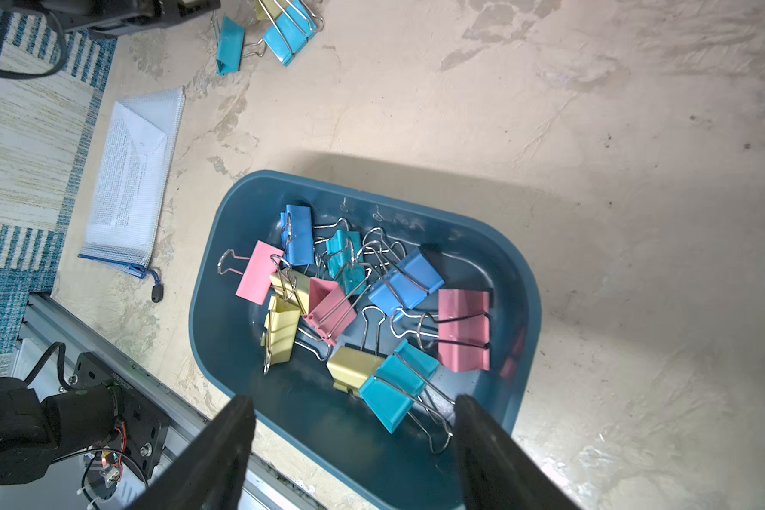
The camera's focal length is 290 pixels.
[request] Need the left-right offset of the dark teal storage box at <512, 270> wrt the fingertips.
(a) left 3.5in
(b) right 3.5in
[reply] b
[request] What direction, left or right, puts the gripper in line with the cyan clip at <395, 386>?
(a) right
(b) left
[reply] a
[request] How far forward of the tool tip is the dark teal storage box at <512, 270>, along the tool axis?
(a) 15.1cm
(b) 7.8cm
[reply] b
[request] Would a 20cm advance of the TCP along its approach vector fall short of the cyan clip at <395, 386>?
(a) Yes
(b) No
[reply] b
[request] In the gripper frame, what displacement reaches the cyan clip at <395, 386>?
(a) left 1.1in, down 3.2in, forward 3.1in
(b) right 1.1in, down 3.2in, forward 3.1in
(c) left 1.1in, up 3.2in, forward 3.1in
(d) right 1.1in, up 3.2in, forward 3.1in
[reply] b
